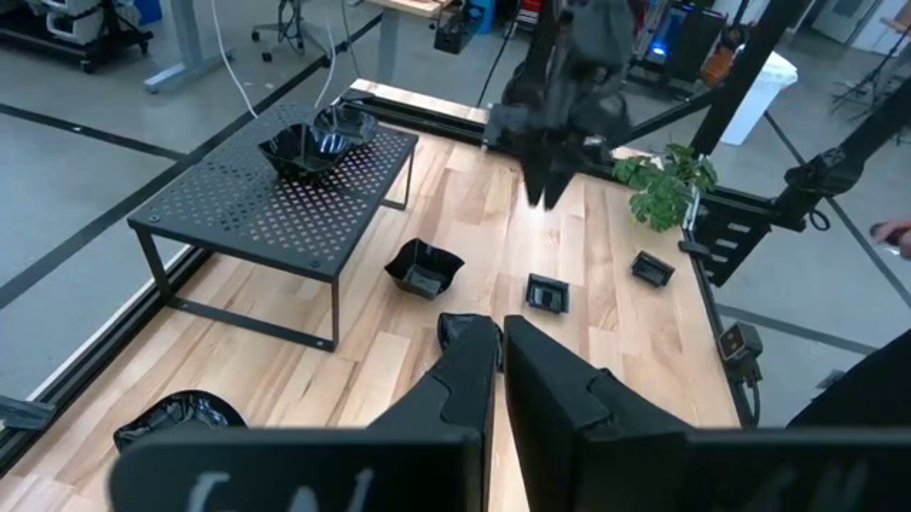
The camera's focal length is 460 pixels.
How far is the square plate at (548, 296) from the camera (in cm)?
65.3
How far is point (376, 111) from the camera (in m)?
0.97
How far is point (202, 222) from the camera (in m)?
0.46
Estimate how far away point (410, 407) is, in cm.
6.4
